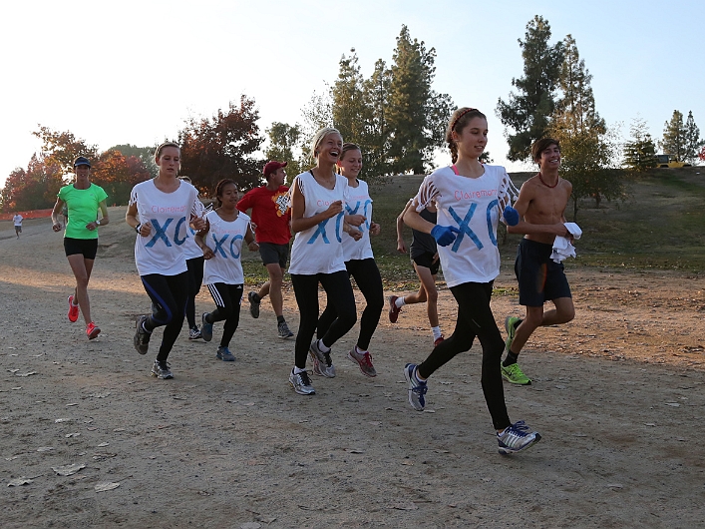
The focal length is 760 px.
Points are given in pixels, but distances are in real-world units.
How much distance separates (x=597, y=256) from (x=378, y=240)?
10401 mm

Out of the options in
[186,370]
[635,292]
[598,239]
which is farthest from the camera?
[598,239]

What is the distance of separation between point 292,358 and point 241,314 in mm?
4435

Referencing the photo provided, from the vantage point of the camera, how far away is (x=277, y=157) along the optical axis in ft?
155

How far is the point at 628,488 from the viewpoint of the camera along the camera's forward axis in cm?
412

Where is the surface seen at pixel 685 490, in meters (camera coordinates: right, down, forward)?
(1.79, 1.21, 4.09)

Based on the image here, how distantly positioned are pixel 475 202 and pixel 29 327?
7.99 m

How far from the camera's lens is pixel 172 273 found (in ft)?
23.6

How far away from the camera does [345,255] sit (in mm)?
7351

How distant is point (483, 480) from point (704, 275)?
51.4 feet

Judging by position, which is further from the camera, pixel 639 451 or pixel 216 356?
pixel 216 356

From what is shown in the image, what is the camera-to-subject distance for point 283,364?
8006 millimetres

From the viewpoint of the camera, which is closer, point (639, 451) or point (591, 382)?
point (639, 451)

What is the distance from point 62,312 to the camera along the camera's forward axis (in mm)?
12701

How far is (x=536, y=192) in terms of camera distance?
684cm

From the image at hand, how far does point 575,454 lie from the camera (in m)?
4.76

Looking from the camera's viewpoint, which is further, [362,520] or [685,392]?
[685,392]

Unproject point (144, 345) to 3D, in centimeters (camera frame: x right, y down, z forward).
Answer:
(-205, 80, 747)

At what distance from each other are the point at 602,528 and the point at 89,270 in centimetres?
809

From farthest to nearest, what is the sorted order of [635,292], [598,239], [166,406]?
[598,239] → [635,292] → [166,406]

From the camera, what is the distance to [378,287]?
730 centimetres

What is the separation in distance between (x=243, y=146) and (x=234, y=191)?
111 ft

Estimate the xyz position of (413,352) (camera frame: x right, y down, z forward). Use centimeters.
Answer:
(70, 102, 877)
